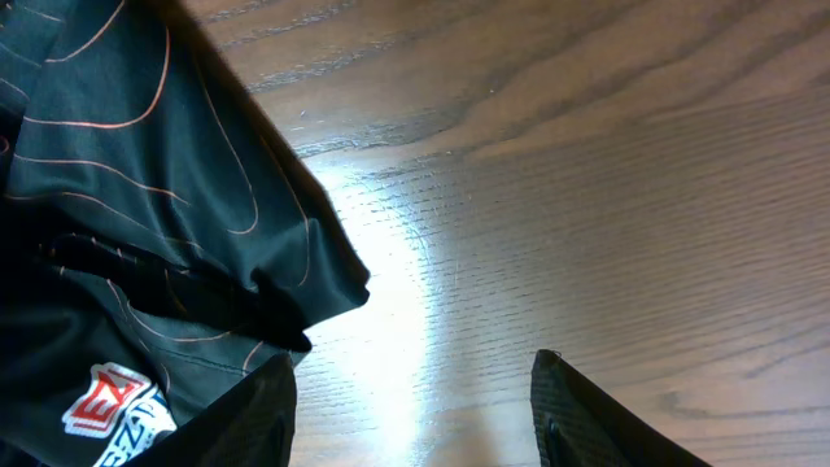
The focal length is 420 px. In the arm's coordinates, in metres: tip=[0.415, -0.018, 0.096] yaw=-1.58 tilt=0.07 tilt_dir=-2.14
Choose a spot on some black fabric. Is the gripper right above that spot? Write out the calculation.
Black fabric: at (179, 258)
Spot straight below the gripper: (397, 201)
Gap right in the image: about -0.099 m
Gap up in the image: about -0.022 m
Image right, in the arm's axes = (cos(yaw), sin(yaw)) = (cos(-1.58), sin(-1.58)) = (-0.009, -1.000)
Image up, in the arm's axes = (-sin(yaw), cos(yaw)) = (1.000, -0.009)
Move = gap right * image right + gap up * image up = -0.099 * (-0.009, -1.000) + (-0.022) * (1.000, -0.009) = (-0.021, 0.099) m
Target = tip + move = (0.415, -0.018) + (-0.021, 0.099) = (0.394, 0.081) m
Length of the move = sqrt((-0.021)^2 + 0.099^2) = 0.101 m
Lined up (within 0.02 m)? 0.101 >= 0.02, so no
